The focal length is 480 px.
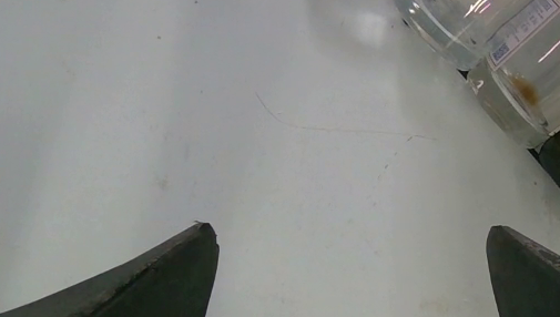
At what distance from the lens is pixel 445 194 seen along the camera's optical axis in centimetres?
39.3

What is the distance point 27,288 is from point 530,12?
1.367ft

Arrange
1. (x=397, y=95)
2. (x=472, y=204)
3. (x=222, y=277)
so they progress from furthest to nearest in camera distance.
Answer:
1. (x=397, y=95)
2. (x=472, y=204)
3. (x=222, y=277)

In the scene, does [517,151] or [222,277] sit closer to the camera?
[222,277]

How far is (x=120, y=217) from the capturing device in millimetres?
374

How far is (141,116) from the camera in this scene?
1.317 ft

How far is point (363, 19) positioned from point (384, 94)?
7.9cm

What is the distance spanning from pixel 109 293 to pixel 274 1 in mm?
388

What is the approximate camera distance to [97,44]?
16.53 inches

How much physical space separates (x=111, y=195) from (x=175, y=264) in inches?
10.94

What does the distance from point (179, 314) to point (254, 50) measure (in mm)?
333

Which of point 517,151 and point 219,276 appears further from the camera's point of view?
point 517,151

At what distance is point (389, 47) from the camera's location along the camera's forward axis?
1.434ft

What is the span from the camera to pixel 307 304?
35.9cm

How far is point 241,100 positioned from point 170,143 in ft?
0.221

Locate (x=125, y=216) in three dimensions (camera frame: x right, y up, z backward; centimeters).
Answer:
(-11.2, -4.4, -37.4)

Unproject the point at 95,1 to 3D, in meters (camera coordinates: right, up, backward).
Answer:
(-0.152, 0.131, -0.433)

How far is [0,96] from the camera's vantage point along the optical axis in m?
0.400

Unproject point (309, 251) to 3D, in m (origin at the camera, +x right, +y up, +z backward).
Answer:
(0.024, -0.073, -0.372)

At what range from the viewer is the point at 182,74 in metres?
0.415

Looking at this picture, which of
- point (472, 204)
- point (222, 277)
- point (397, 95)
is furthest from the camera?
point (397, 95)

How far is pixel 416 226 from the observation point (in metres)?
0.383

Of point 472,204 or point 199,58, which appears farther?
point 199,58
